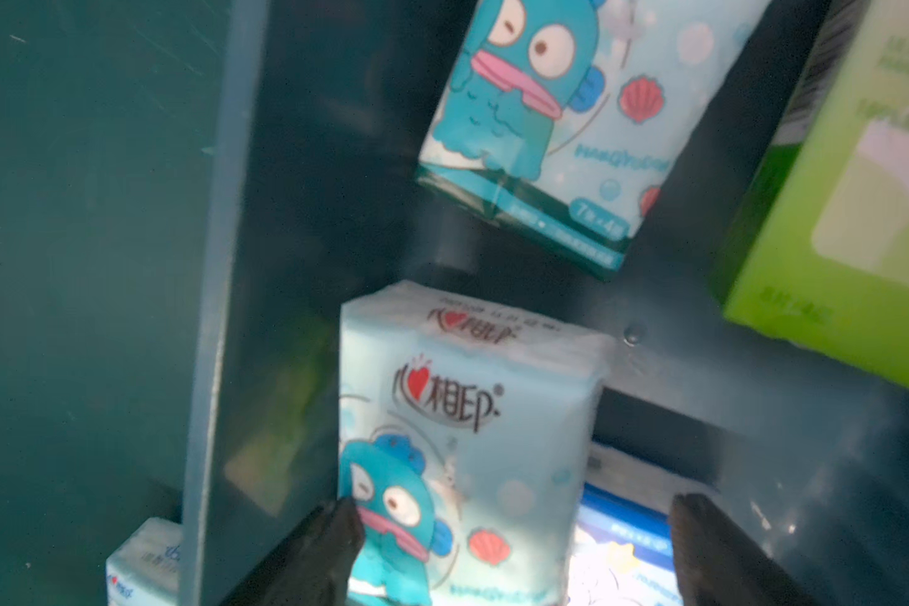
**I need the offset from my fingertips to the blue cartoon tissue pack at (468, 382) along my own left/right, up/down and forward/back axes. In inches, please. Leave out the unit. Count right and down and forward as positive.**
-0.3, -1.5, 0.0

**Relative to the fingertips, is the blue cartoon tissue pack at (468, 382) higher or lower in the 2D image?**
higher

